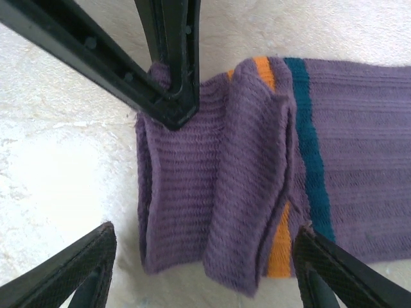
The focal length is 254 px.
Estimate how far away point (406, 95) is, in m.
0.128
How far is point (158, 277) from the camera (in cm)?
10.8
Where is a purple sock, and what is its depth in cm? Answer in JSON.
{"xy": [218, 192], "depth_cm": 10.2}
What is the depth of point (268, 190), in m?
0.098
